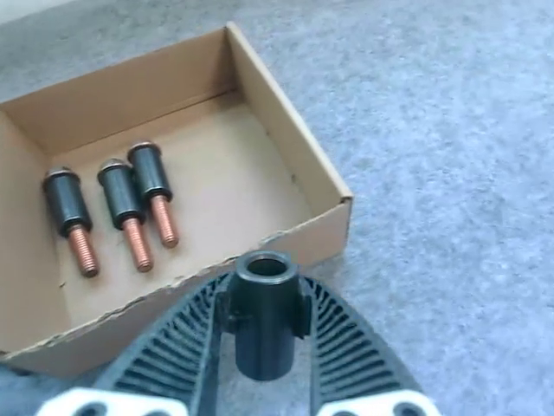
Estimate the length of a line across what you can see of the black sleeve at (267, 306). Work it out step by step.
Real span: about 4.1 cm
Edge pixels: (267, 251), (267, 380)
Apparent span = 380 - 251 = 129 px
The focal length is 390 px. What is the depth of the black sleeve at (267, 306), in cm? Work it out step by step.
Distance = focal length * real span / apparent span = 390 * 4.1 / 129 = 12.4 cm
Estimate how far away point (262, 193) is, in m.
0.234
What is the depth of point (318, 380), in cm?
8.4
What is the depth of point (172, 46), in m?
0.241
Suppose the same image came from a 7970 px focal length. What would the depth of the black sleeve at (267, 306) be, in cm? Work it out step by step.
Distance = focal length * real span / apparent span = 7970 * 4.1 / 129 = 253.3 cm
